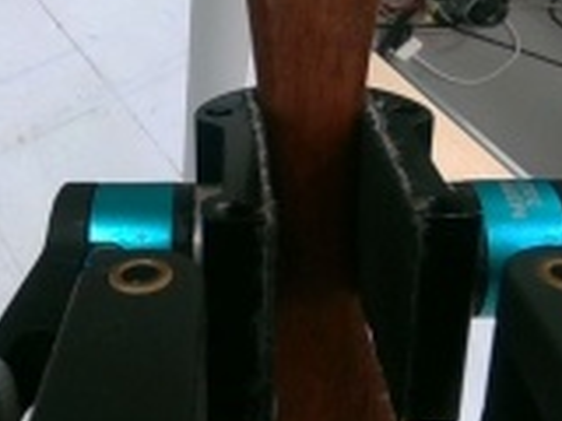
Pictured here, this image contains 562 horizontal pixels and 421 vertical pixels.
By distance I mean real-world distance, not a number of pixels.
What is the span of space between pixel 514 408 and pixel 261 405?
0.98 inches

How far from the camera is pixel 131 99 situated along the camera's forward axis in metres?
0.57

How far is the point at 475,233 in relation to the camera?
0.07m

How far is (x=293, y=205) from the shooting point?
0.310 feet

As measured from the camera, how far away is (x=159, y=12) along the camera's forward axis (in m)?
0.62

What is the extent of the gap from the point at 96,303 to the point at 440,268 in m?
0.03

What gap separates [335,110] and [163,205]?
2.4 centimetres

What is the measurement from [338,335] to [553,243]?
0.105 feet

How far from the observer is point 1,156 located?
527mm

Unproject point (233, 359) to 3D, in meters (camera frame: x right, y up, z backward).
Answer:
(-0.005, -0.015, -0.079)

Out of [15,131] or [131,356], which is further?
[15,131]

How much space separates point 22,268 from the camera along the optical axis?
1.582ft

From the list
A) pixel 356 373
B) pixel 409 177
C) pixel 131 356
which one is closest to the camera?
pixel 131 356

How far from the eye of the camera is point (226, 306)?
0.08 metres

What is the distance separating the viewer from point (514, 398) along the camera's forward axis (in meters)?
0.07

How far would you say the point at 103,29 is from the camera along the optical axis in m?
0.60

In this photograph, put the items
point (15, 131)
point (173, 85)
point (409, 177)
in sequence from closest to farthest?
point (409, 177) < point (15, 131) < point (173, 85)

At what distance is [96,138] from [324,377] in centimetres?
47.0

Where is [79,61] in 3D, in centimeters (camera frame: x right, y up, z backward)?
(-15.9, 11.7, -58.3)

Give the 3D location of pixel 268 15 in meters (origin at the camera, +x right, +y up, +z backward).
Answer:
(-0.001, 0.022, -0.084)

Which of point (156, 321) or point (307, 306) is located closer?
point (156, 321)

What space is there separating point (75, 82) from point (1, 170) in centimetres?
9.4
